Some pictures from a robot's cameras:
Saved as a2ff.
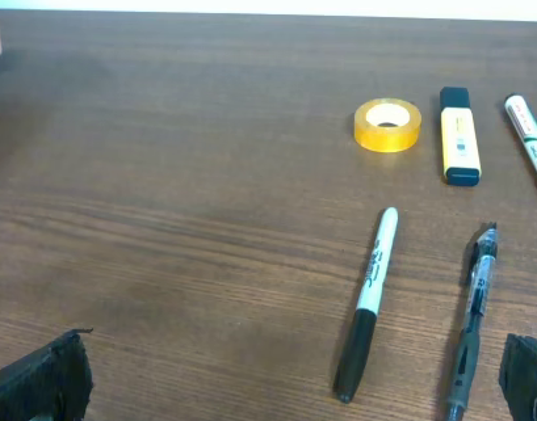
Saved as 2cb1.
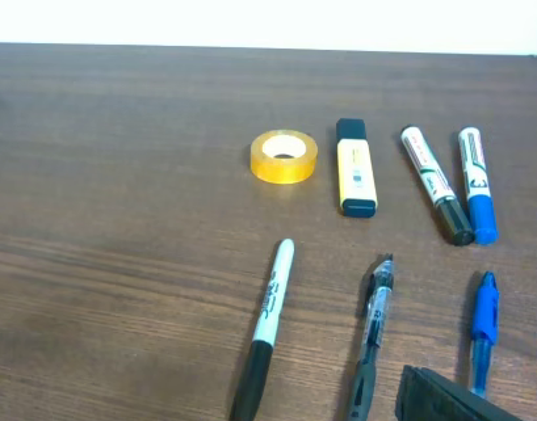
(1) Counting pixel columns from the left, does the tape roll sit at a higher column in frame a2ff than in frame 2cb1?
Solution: yes
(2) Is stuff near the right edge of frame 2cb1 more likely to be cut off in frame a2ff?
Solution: yes
